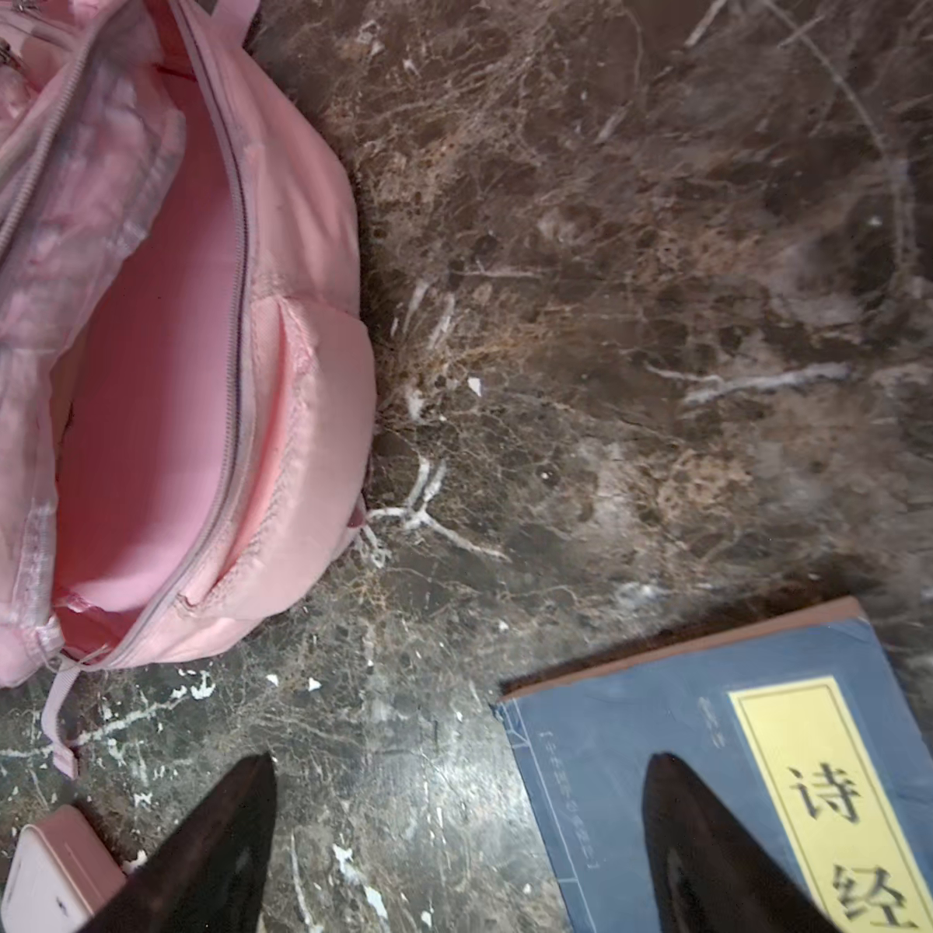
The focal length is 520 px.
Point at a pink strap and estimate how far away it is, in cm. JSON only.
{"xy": [68, 769], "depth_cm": 36.6}
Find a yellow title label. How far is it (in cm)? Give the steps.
Position in the image: (819, 775)
Edge pixels: (787, 834), (885, 791)
Size in pixels = √((885 - 787)² + (834 - 791)²) = 107 px
Real size ≈ 3.1 cm
Depth = focal length · real size / size in pixels = 520 · 3.1 / 107 = 15.1 cm
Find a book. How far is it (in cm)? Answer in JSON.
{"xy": [773, 701], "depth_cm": 16.4}
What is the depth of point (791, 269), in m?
0.173
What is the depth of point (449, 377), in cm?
23.0
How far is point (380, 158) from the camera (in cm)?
24.4
